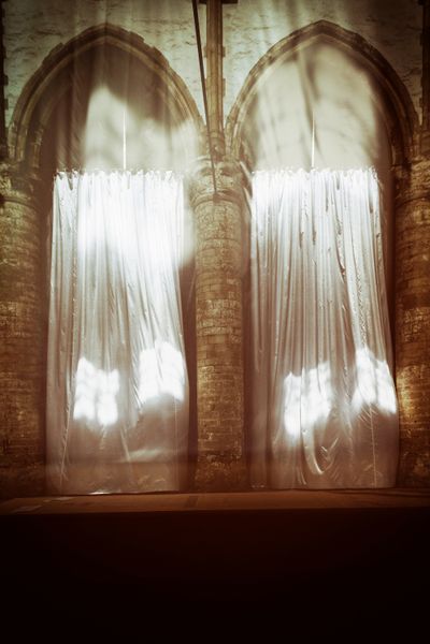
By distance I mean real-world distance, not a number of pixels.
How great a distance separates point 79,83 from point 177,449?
18.9ft

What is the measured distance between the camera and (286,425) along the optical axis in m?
6.78

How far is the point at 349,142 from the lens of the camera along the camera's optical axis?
7395mm

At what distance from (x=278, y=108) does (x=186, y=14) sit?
1.97 m

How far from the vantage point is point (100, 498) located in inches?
242

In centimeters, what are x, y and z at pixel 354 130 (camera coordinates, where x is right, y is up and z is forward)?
(218, 300, 738)

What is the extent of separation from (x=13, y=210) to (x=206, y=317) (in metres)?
3.18

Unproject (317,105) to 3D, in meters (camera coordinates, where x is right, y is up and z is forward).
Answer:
(1.60, 3.39, 7.37)

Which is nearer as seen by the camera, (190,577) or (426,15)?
(190,577)

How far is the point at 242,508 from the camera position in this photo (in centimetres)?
509

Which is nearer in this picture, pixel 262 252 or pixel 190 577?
pixel 190 577

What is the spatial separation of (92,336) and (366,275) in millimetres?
4164

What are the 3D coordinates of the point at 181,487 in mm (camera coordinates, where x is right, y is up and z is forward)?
(-475, -2328, 6605)

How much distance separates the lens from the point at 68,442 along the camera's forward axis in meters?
6.66

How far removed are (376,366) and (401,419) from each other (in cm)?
81

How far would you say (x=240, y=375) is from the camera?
675cm

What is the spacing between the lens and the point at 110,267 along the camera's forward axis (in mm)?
7016

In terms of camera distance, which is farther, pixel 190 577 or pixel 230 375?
pixel 230 375

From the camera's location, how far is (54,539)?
4242mm

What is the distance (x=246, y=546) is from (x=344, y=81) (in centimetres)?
683

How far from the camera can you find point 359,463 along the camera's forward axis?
6645 mm
